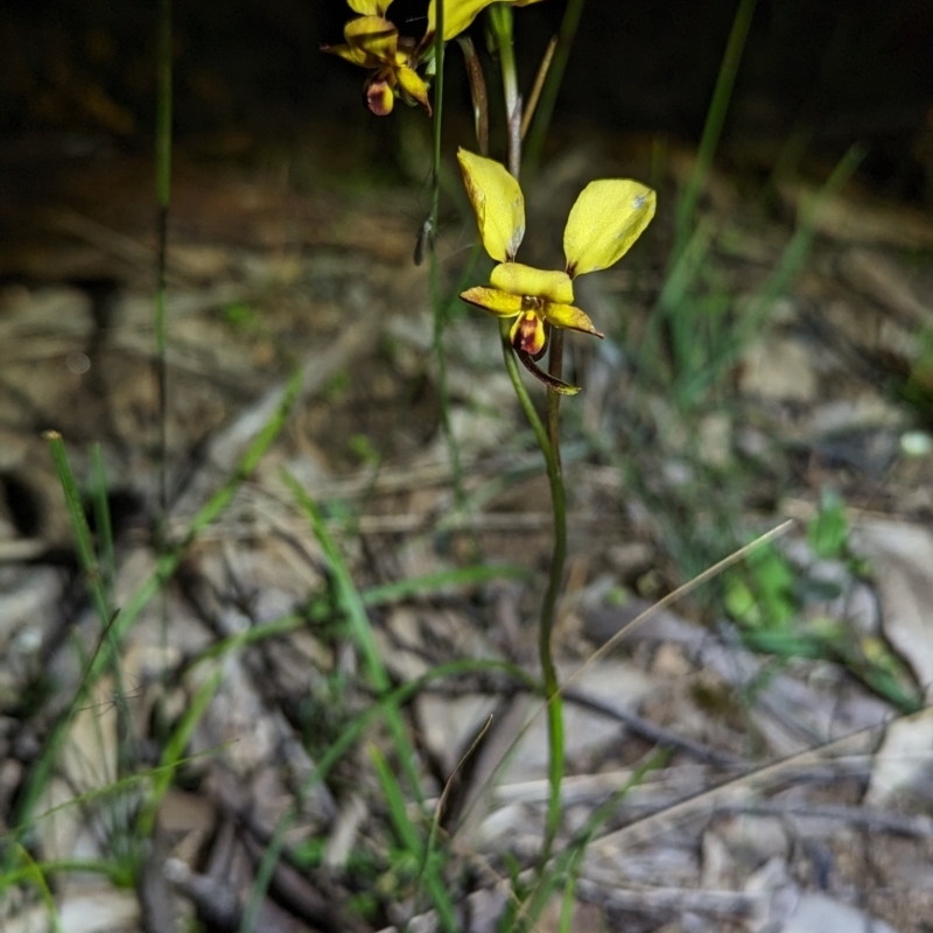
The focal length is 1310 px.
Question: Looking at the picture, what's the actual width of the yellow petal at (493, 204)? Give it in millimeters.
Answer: 7

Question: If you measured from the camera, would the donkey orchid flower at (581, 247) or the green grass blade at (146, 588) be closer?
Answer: donkey orchid flower

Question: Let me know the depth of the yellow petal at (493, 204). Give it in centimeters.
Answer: 20

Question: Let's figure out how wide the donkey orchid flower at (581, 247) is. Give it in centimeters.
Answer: 3

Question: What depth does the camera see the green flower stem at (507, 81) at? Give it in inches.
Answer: 8

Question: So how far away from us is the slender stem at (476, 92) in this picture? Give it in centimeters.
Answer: 20

